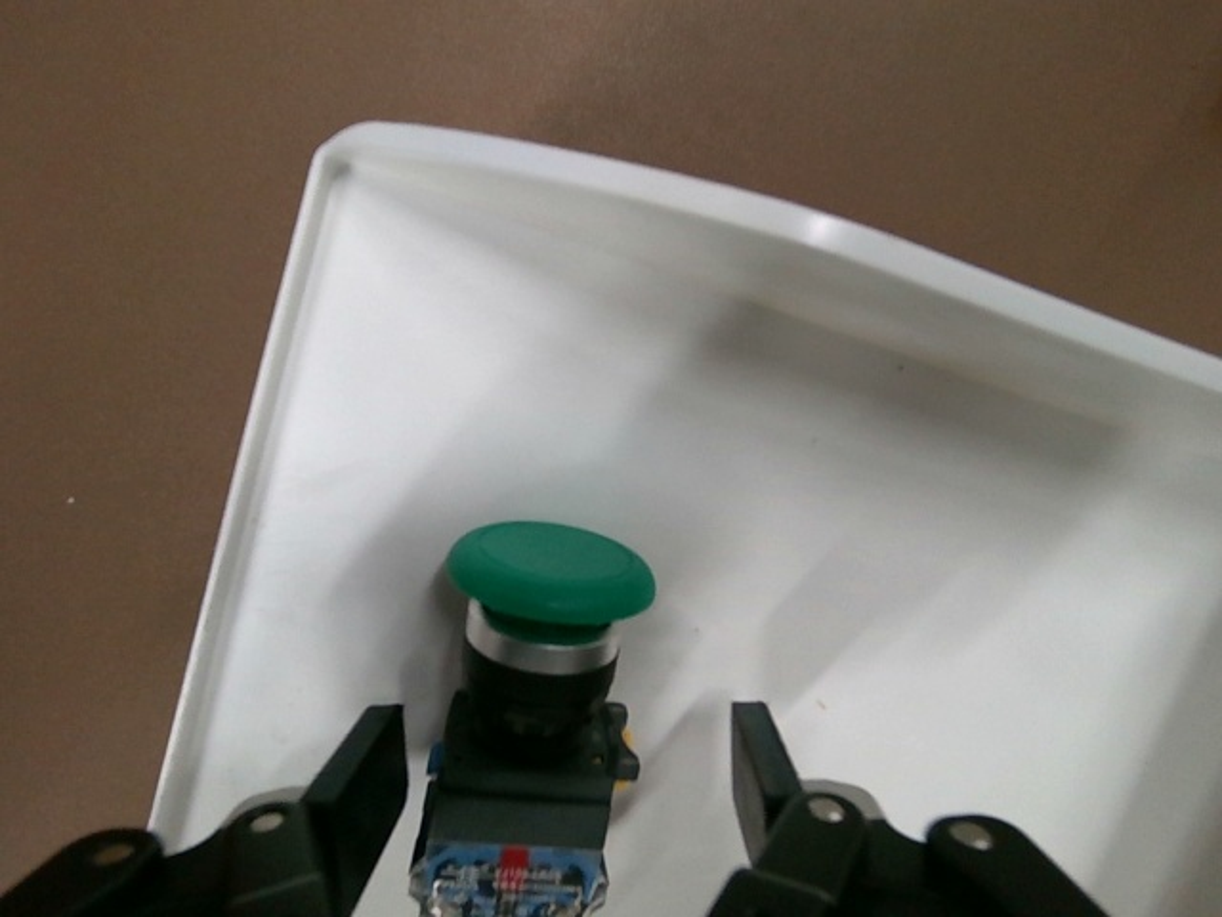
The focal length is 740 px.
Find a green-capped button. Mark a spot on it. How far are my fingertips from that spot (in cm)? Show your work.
Where the fingertips would meet: pixel (566, 730), depth ~ 16.4 cm
Green-capped button: pixel (531, 572), depth ~ 14.5 cm
Ahead = object depth - fingertip depth = 14.5 - 16.4 = -1.9 cm
Right of the fingertips ~ -0.6 cm
Down from the fingertips ~ -3.8 cm
Distance = sqrt(ahead**2 + right**2 + down**2) = sqrt((-1.9)**2 + (-0.6)**2 + (-3.8)**2) = 4.3 cm
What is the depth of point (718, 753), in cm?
18.7
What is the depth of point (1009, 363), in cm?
16.3
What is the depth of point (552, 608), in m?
0.141
